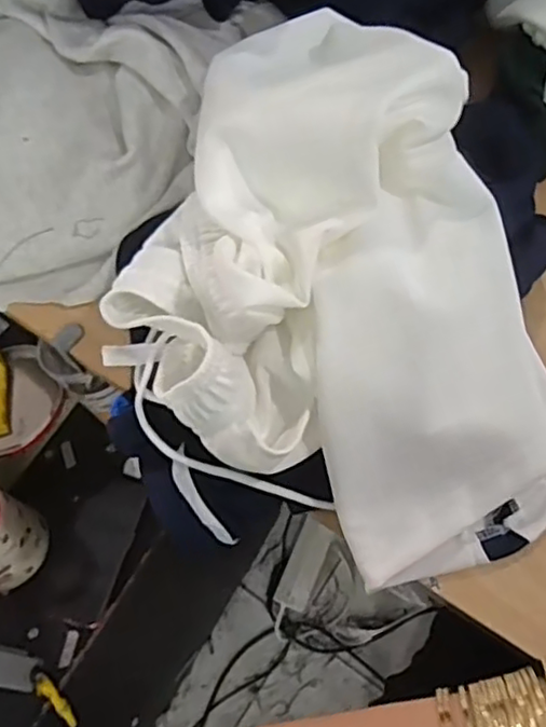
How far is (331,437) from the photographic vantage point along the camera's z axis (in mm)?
425

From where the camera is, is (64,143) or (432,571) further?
(64,143)

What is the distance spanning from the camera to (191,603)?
1.219m

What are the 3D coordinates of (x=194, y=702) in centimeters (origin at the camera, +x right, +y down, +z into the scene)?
(-12.3, 55.3, 116.1)

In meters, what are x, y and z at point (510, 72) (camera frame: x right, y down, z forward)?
(0.199, -0.243, 0.519)

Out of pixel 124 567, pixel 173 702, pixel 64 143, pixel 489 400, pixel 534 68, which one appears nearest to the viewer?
pixel 489 400

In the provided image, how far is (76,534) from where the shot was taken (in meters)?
0.907

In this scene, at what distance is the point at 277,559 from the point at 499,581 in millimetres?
826

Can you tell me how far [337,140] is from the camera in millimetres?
402

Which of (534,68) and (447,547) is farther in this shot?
(534,68)

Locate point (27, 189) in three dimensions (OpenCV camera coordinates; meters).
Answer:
(-0.203, -0.146, 0.567)

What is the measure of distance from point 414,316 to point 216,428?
0.479 ft

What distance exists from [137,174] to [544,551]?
0.417 meters

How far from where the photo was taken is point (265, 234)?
1.482 feet

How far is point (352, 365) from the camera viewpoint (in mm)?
407

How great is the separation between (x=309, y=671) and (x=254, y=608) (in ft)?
0.446

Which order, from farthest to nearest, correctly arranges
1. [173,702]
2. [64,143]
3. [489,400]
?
[173,702] > [64,143] > [489,400]

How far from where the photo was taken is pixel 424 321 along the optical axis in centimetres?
40.6

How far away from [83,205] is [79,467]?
458 millimetres

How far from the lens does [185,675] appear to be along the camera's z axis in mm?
1186

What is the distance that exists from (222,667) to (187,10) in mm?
1012

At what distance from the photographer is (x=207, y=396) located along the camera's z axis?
0.426 meters

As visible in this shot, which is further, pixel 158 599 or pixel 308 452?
pixel 158 599
